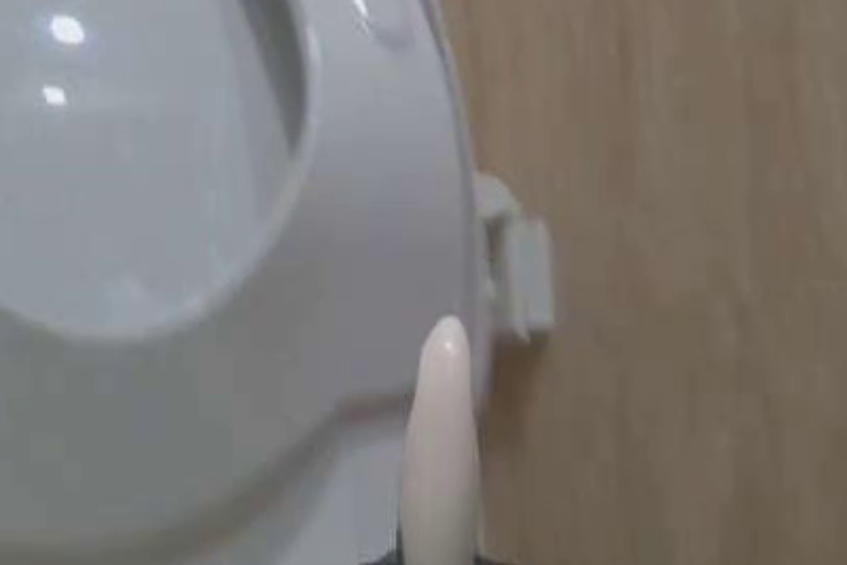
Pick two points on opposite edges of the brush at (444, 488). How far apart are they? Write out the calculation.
True size ≈ 2.1 cm
Edges: (401, 488), (479, 488)
Size in pixels = 479 − 401 = 78 px
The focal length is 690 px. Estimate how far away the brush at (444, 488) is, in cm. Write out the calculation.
Depth = focal length × true size ÷ size in pixels = 690 × 2.1 ÷ 78 = 18.6 cm
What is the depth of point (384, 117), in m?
0.367
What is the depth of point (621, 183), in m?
0.674
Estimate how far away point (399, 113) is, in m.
0.372
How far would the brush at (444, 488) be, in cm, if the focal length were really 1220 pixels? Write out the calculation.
Depth = focal length × true size ÷ size in pixels = 1220 × 2.1 ÷ 78 = 32.8 cm
